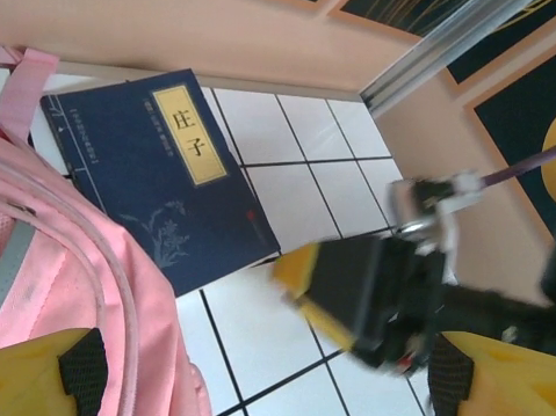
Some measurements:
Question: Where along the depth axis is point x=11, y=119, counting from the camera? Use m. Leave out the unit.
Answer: 0.33

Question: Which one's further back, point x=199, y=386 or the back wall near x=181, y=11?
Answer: back wall near x=181, y=11

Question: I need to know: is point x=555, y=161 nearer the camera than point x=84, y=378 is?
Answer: No.

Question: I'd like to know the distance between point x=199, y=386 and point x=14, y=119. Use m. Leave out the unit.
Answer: 0.23

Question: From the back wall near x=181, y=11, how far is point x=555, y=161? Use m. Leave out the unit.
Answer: 0.51

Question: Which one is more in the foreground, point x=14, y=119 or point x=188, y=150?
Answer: point x=14, y=119

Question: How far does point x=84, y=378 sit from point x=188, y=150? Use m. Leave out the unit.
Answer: 0.31

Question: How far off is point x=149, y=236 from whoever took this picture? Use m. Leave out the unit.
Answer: 0.34

